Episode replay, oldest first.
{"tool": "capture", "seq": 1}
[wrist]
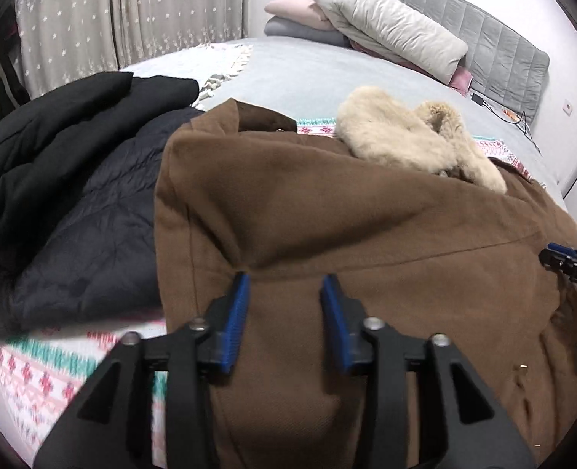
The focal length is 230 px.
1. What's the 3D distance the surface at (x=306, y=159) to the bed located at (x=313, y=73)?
Approximately 56.9 cm
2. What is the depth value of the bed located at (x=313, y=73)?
Approximately 53.0 cm
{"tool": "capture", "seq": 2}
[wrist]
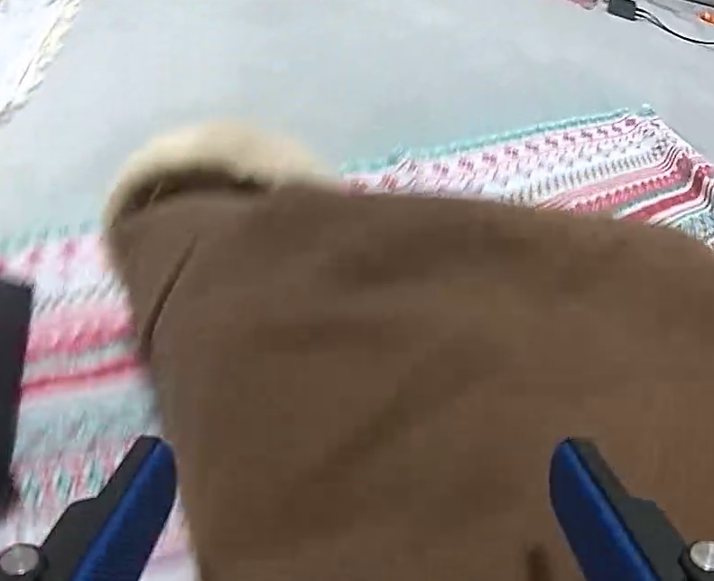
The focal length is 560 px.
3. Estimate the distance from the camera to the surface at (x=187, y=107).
Approximately 54.6 cm
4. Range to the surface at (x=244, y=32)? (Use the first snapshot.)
Approximately 167.4 cm
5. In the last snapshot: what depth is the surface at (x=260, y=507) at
Approximately 14.5 cm
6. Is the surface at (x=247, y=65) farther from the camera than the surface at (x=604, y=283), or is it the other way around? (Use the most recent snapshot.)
The surface at (x=247, y=65)
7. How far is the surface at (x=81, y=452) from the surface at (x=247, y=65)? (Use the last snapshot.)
Approximately 52.4 cm
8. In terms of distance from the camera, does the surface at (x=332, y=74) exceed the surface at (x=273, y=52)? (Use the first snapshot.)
No
